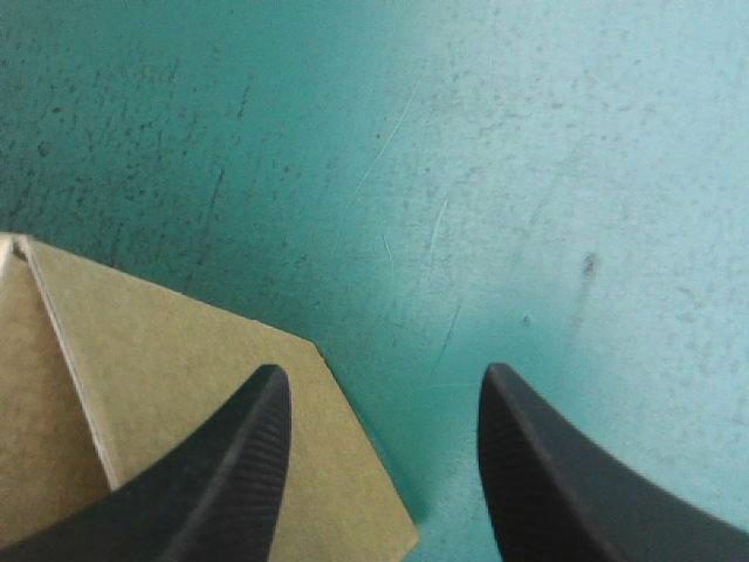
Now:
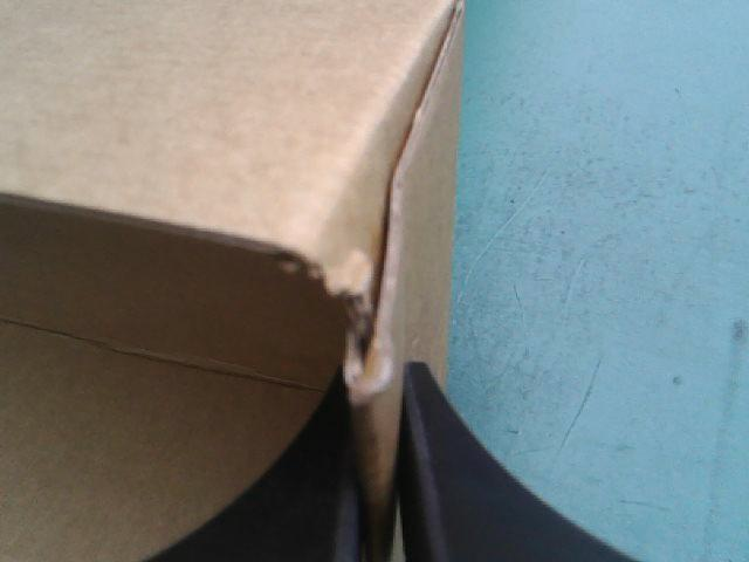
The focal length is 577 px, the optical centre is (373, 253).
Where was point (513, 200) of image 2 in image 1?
[379, 135]
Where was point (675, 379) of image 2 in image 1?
[525, 320]
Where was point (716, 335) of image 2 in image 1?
[567, 270]
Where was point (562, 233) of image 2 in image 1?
[427, 171]
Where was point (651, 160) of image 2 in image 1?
[521, 68]
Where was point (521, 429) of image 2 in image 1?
[390, 375]
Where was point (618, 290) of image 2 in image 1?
[479, 231]
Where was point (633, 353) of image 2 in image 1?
[489, 295]
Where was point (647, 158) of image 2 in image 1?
[517, 66]
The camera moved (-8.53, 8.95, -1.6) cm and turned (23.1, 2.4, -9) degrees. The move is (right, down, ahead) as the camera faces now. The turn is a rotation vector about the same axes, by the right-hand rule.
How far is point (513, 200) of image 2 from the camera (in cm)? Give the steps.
In image 1: (379, 135)
Lens distortion: small
Corrected for the turn = (379, 135) rotated by (-23.1, -2.4, 9) degrees = (354, 370)
Disparity in y = 370 - 200 = 170 px
Pixels from centre = 370 - 253 = 117 px
Depth = (focal length * move down - pixels from centre * move ahead) / disparity = (577 * 8.95 - 117 * (-1.6)) / 170 = (5164.15 - (-187.2)) / 170 = 5351.35 / 170 = 31.5 cm
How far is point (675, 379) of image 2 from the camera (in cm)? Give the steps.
In image 1: (525, 320)
Lens distortion: small
Corrected for the turn = (525, 320) rotated by (-23.1, -2.4, 9) degrees = (486, 605)
Disparity in y = 605 - 379 = 226 px
Pixels from centre = 605 - 253 = 352 px
Depth = (focal length * move down - pixels from centre * move ahead) / disparity = (577 * 8.95 - 352 * (-1.6)) / 226 = (5164.15 - (-563.2)) / 226 = 5727.35 / 226 = 25.3 cm
